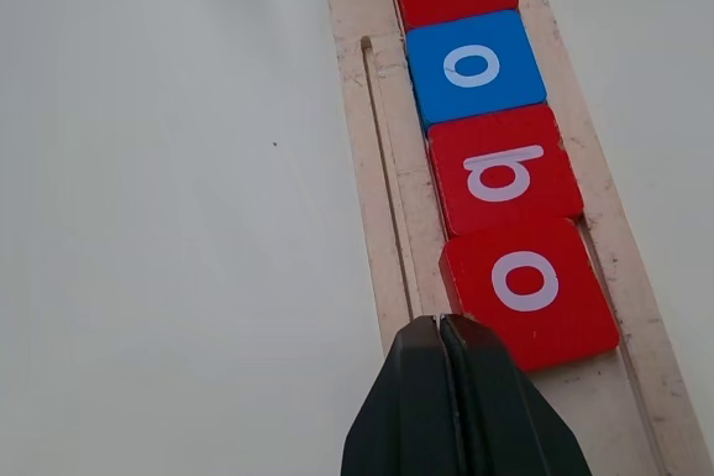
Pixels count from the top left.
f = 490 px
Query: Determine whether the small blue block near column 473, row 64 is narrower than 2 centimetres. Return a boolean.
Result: false
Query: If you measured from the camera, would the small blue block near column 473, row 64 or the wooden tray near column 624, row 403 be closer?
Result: the wooden tray
